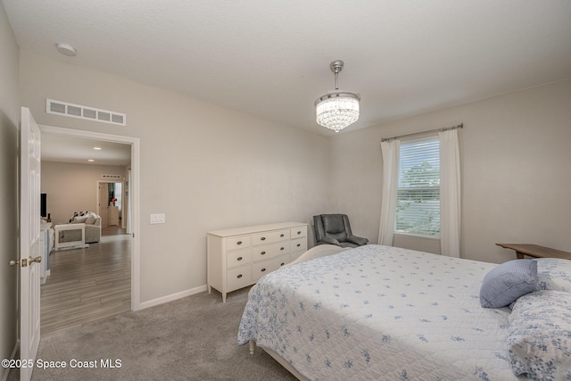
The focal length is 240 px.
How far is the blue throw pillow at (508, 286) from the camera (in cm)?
144.0
